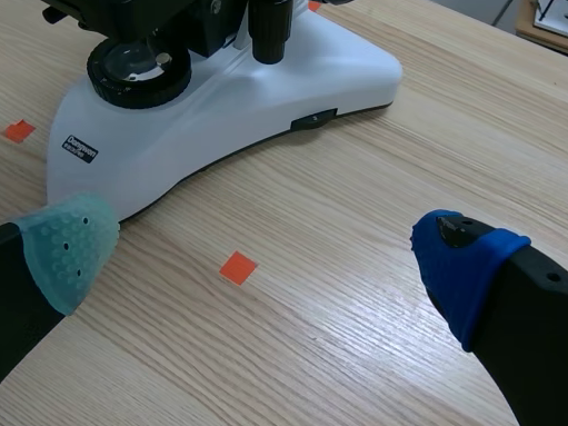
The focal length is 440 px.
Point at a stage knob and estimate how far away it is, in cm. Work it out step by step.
Pixel: (270, 17)
Edges: (248, 4), (291, 8)
Apparent size = sqrt((291 - 248)**2 + (8 - 4)**2) = 43 px
Physical size ~ 2.6 cm
Depth = focal length * physical size / apparent size = 440 * 2.6 / 43 = 26.6 cm
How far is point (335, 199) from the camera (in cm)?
34.0
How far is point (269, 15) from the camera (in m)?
0.26
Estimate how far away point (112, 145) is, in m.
0.27
